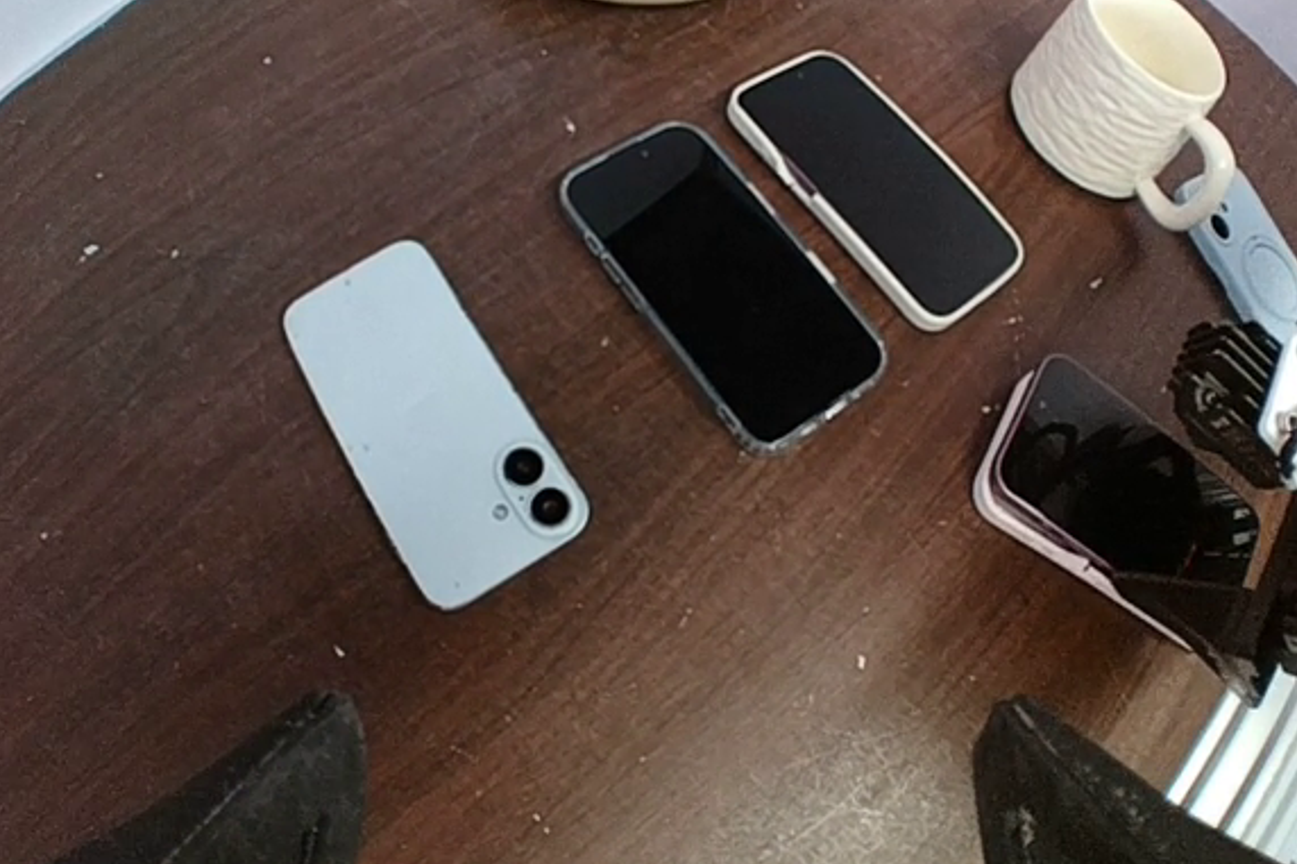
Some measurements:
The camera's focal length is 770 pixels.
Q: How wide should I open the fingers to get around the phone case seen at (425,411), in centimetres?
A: About 7.0 centimetres across.
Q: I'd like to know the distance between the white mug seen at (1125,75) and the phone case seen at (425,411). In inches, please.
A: My estimate is 13.7 inches.
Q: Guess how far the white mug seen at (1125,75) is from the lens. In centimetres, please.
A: That's 30.1 centimetres.
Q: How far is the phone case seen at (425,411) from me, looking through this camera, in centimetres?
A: Depth: 28.3 centimetres.
